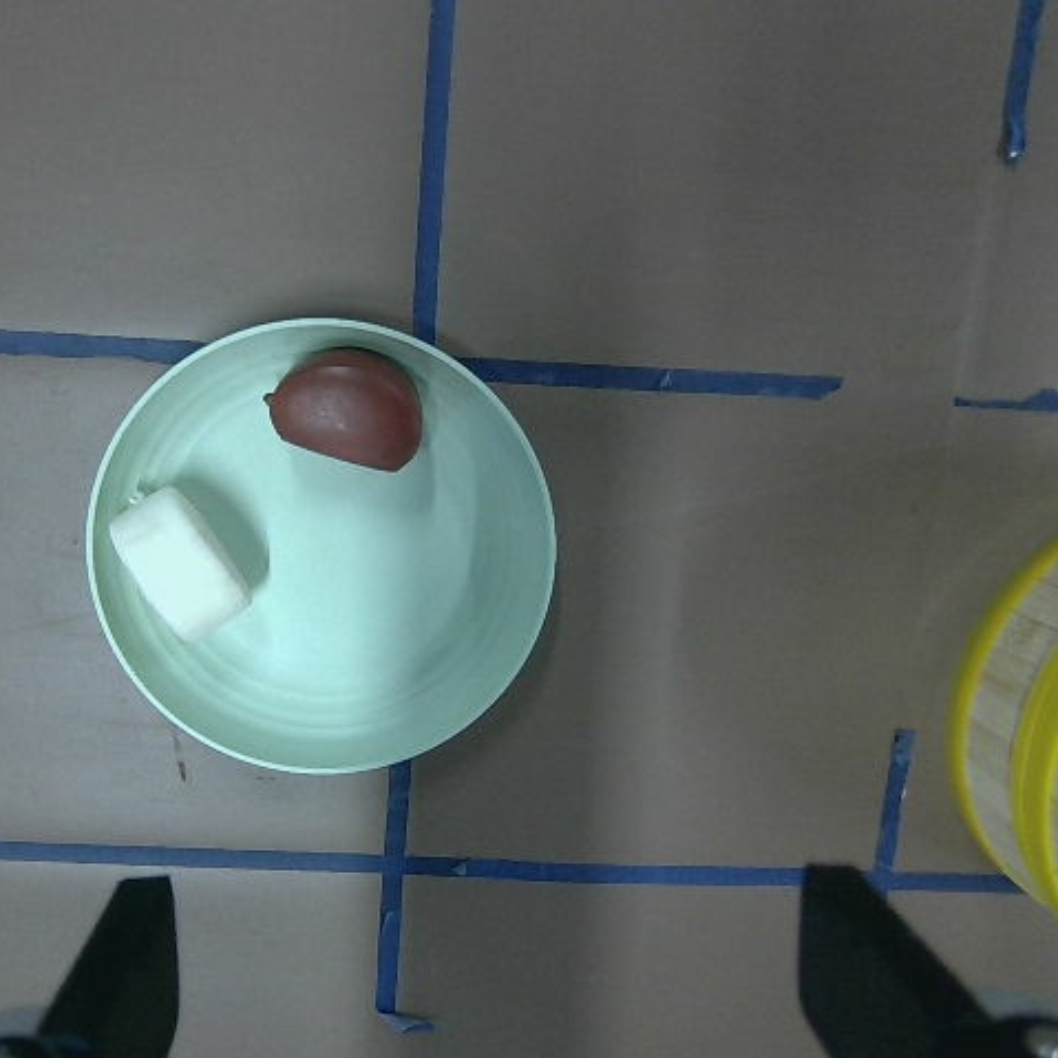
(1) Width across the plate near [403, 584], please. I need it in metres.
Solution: 0.199 m.
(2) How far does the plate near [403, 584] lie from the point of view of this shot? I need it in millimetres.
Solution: 464 mm.
